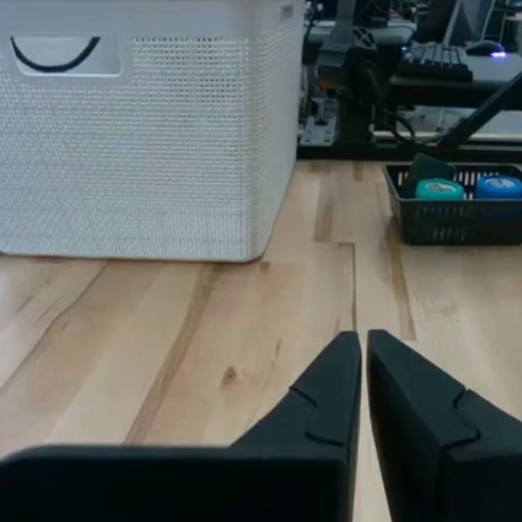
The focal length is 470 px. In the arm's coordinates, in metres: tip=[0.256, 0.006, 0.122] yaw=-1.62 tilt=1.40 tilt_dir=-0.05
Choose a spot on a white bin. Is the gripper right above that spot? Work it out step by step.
White bin: pixel (102, 131)
Where the gripper would land: below the image
Error right in the image: about -0.181 m
Error up in the image: about 0.284 m
Image right, in the arm's axes = (cos(yaw), sin(yaw)) = (cos(-1.62), sin(-1.62)) = (-0.049, -0.999)
Image up, in the arm's axes = (-sin(yaw), cos(yaw)) = (0.999, -0.049)
Move = error right * image right + error up * image up = -0.181 * (-0.049, -0.999) + 0.284 * (0.999, -0.049) = (0.293, 0.167) m
New position = tip + move = (0.256, 0.006) + (0.293, 0.167) = (0.549, 0.173) m
Length of the move = sqrt(0.293^2 + 0.167^2) = 0.337 m
Lined up (within 0.02 m)? 0.337 >= 0.02, so no
